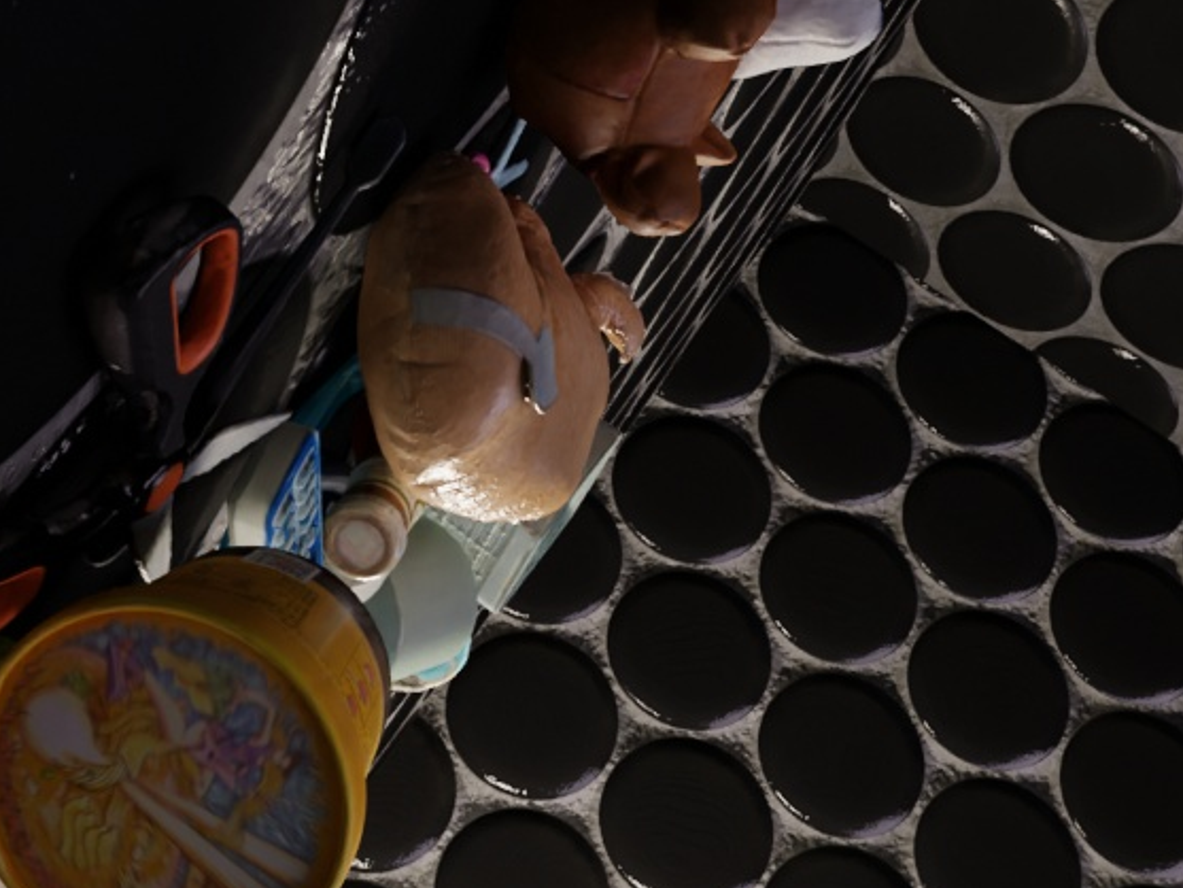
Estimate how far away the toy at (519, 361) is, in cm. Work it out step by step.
Endpoints: (466, 157), (468, 520)
Real span ≈ 15.1 cm
Apparent span = √((468 - 466)² + (520 - 157)²) = 363 px
Focal length ≈ 1950 px
Distance from the camera = focal length × real span / apparent span = 1950 × 15.1 / 363 = 81.1 cm
